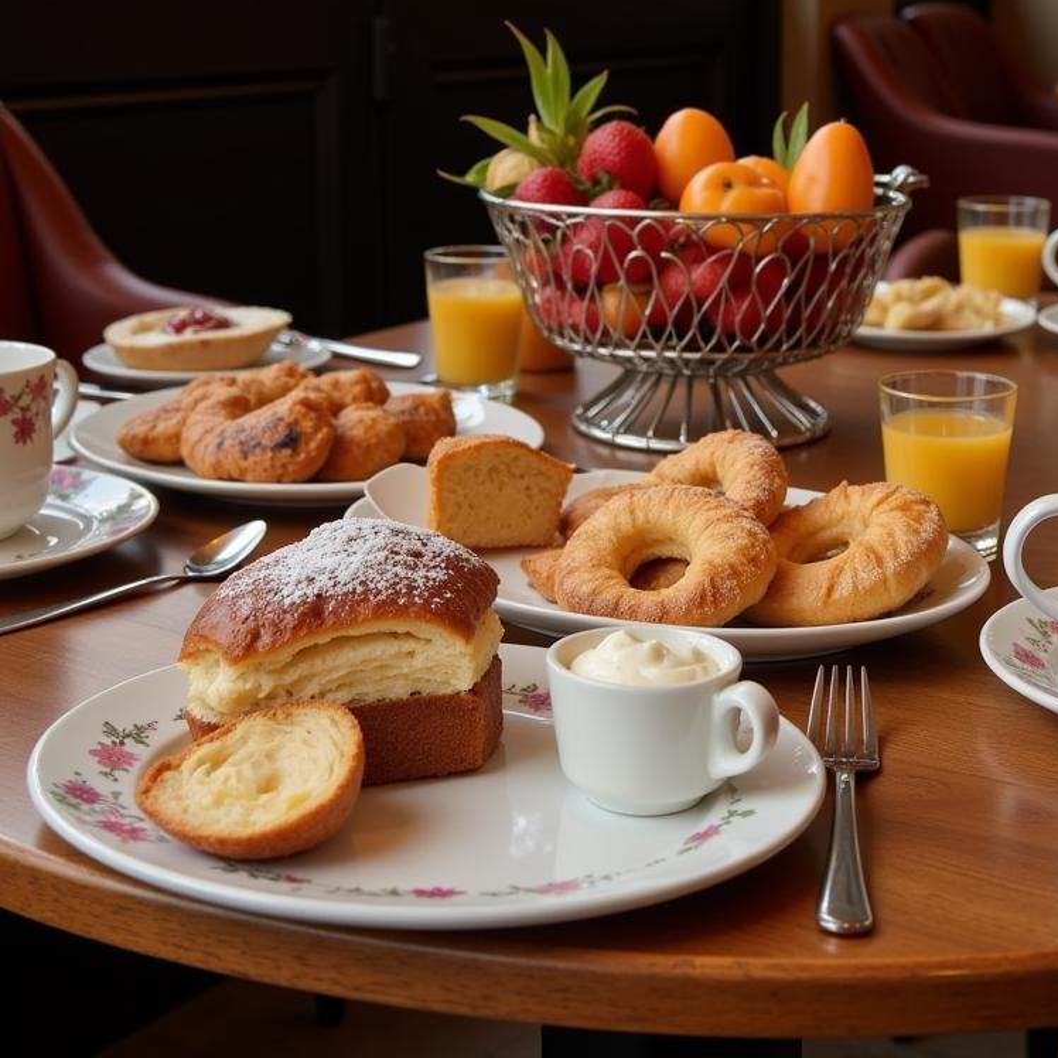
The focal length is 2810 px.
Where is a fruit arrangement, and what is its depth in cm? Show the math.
Location: (681, 228)
Edge pixels: (464, 176), (877, 276)
Apparent span = √((877 - 464)² + (276 - 176)²) = 425 px
True span ≈ 20.4 cm
Depth = focal length × true span / apparent span = 2810 × 20.4 / 425 = 134.9 cm
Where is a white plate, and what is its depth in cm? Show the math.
Location: (426, 825)
Edge pixels: (33, 797), (785, 842)
Apparent span = √((785 - 33)² + (842 - 797)²) = 753 px
True span ≈ 24.5 cm
Depth = focal length × true span / apparent span = 2810 × 24.5 / 753 = 91.4 cm
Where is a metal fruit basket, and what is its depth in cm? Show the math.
Location: (699, 307)
Edge pixels: (529, 311), (867, 297)
Apparent span = √((867 - 529)² + (311 - 297)²) = 338 px
True span ≈ 16.3 cm
Depth = focal length × true span / apparent span = 2810 × 16.3 / 338 = 135.5 cm
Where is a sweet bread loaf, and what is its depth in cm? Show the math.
Location: (359, 644)
Edge pixels: (191, 621), (498, 668)
Apparent span = √((498 - 191)² + (668 - 621)²) = 311 px
True span ≈ 10.7 cm
Depth = focal length × true span / apparent span = 2810 × 10.7 / 311 = 96.7 cm
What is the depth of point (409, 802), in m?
0.943
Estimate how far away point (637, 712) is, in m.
0.917
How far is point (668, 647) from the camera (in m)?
0.954
